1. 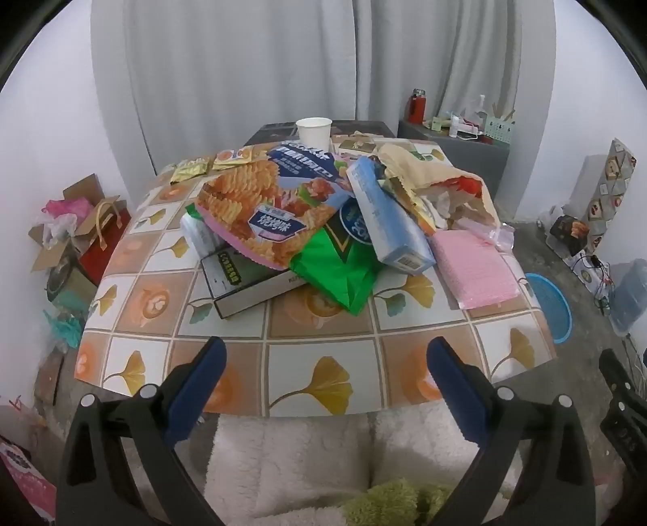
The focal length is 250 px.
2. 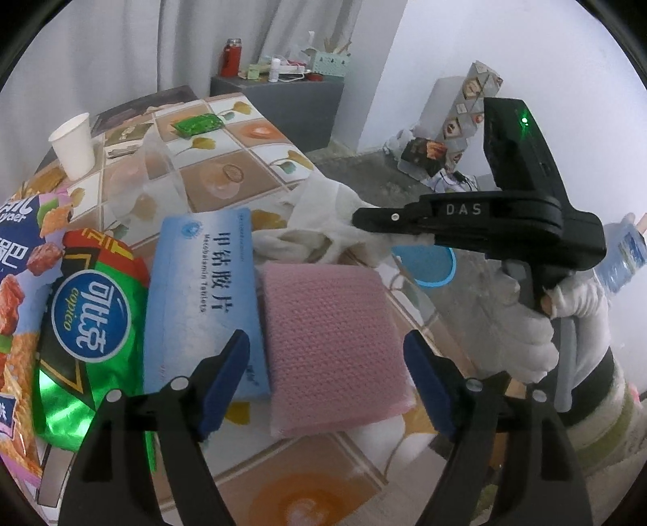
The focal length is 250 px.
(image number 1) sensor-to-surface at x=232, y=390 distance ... 0.19 m
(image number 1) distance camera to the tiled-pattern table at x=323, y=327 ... 0.23 m
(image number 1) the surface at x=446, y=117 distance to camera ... 1.00 m
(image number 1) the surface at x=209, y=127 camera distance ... 1.02 m
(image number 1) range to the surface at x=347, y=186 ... 0.27 m
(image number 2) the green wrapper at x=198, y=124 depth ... 0.28 m
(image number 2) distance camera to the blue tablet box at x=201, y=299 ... 0.13 m
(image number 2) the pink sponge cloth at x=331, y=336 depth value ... 0.14 m
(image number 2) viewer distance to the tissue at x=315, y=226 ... 0.19 m
